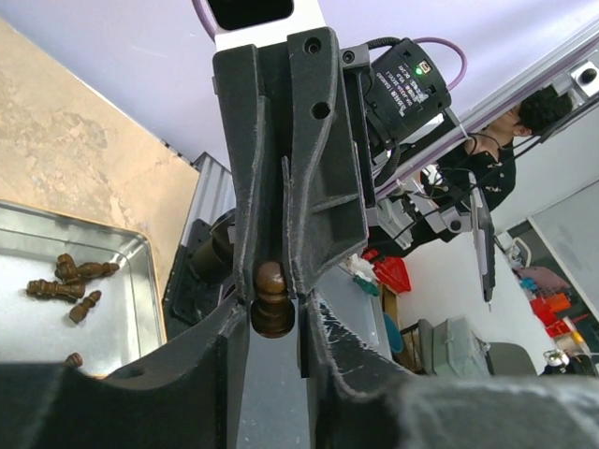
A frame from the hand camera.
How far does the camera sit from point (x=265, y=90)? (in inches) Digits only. 7.4
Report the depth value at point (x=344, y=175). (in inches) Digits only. 7.3
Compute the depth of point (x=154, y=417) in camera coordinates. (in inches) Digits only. 1.8
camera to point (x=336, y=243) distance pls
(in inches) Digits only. 7.1
